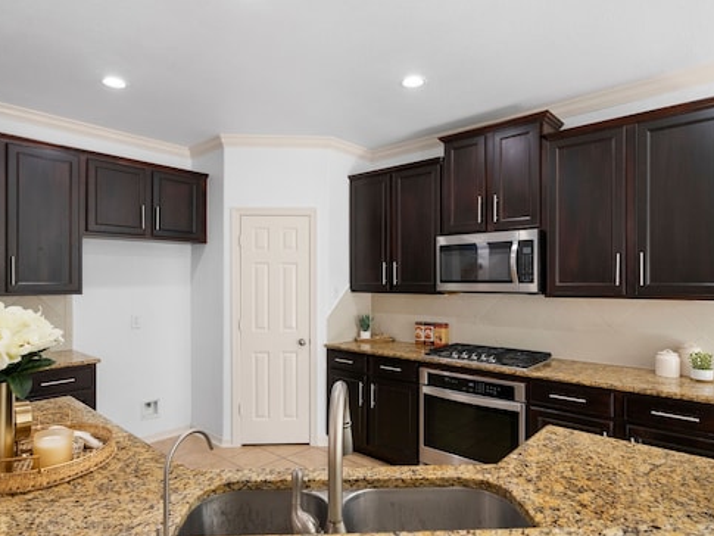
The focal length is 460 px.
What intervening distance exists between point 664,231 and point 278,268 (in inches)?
109

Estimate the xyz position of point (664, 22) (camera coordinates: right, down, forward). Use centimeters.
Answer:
(146, -117, 227)

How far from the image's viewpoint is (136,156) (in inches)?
157

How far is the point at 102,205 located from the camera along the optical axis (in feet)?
11.5

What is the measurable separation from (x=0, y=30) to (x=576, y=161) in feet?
10.8

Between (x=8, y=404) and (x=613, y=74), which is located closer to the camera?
(x=8, y=404)

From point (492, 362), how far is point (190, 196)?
284 centimetres

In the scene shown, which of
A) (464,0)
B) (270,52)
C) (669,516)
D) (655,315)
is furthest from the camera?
(655,315)

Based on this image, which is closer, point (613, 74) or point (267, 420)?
point (613, 74)

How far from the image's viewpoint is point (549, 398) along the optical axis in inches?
111

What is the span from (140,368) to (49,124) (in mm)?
2092

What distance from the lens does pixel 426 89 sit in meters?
3.03

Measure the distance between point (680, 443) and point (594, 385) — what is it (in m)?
0.47

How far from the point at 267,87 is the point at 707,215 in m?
2.65

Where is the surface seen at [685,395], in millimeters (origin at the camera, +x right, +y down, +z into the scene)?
(1658, 646, 2378)

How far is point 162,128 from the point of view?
147 inches

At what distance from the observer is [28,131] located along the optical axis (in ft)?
11.1

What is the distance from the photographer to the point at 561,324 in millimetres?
3358

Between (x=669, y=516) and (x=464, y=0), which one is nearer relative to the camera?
(x=669, y=516)

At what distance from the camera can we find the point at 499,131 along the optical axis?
326 cm

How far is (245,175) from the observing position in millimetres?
3949

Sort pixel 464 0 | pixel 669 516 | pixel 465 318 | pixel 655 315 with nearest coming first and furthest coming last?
pixel 669 516, pixel 464 0, pixel 655 315, pixel 465 318

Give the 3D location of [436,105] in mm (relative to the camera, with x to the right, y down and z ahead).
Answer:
(558, -1151, 3310)
